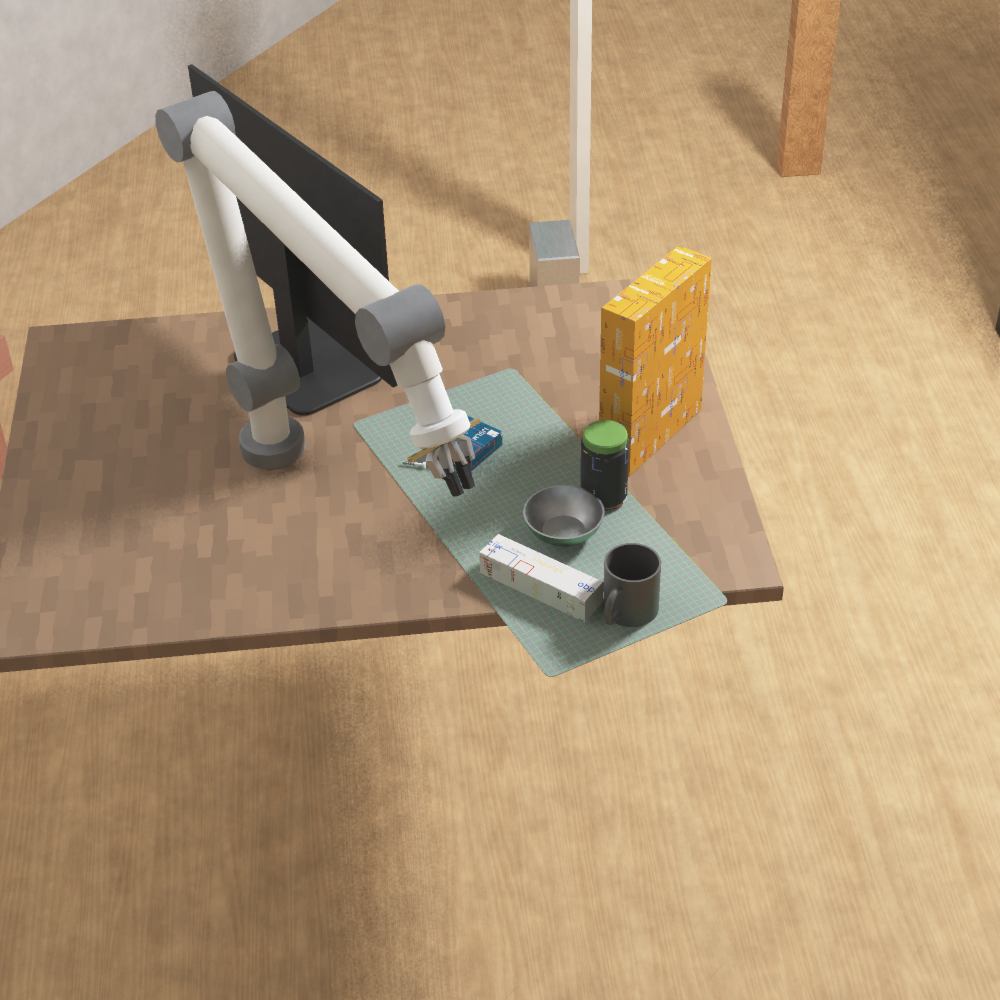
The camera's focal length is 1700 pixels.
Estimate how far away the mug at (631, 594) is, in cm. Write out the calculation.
True size ~ 11.3 cm
Edge pixels: (630, 626), (633, 543)
Size in pixels = sqrt((633 - 630)**2 + (626 - 543)**2) = 83 px
Depth = focal length * true size / size in pixels = 1700 * 11.3 / 83 = 231.4 cm
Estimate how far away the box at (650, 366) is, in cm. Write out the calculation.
True size ~ 30.3 cm
Edge pixels: (644, 461), (657, 263)
Size in pixels = sqrt((657 - 644)**2 + (461 - 263)**2) = 198 px
Depth = focal length * true size / size in pixels = 1700 * 30.3 / 198 = 260.2 cm
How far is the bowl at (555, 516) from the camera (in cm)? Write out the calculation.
True size ~ 11.4 cm
Edge pixels: (524, 516), (603, 516)
Size in pixels = 603 - 524 = 79 px
Depth = focal length * true size / size in pixels = 1700 * 11.4 / 79 = 245.3 cm
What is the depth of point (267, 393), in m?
2.500
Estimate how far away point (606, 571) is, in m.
2.283
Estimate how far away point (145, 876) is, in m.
3.022
